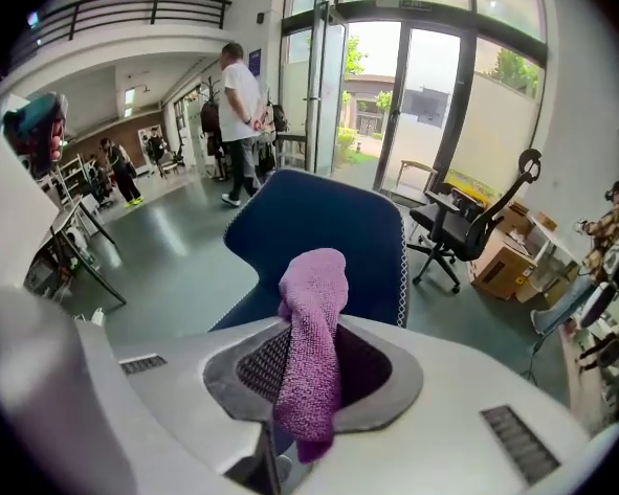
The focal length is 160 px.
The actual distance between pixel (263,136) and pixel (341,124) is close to 1.19 metres.
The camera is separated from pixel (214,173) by 2.59 metres.
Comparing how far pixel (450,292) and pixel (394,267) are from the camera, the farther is pixel (450,292).
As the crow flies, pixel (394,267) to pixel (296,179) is 0.26 metres.
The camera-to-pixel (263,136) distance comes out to 1.95 metres.
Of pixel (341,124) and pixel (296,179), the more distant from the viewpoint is pixel (341,124).
